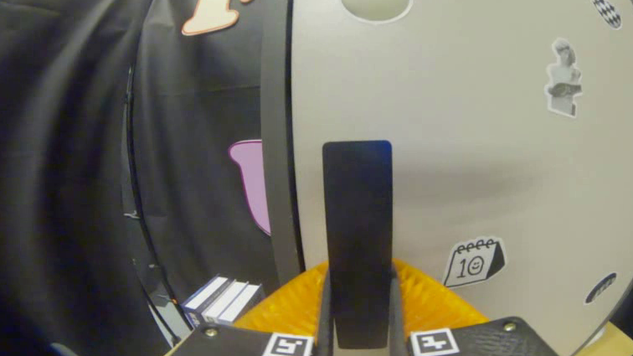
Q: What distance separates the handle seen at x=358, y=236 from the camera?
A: 0.125 m
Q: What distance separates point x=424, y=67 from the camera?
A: 0.132 m
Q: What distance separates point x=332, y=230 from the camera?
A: 0.127 m
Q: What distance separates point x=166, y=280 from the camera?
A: 0.751 m
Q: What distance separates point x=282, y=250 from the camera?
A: 0.151 m
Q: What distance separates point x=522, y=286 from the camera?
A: 0.149 m
